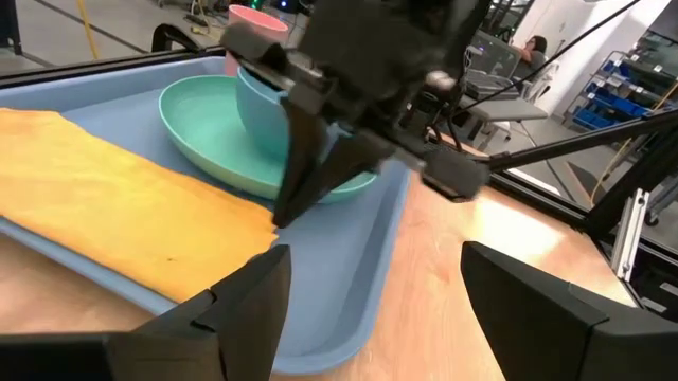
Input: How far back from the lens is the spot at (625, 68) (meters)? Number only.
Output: 4.021
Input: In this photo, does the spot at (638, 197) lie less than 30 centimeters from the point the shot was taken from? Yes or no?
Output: no
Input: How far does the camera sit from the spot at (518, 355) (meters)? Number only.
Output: 0.078
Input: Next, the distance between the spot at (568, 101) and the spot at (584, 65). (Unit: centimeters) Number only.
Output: 43.6
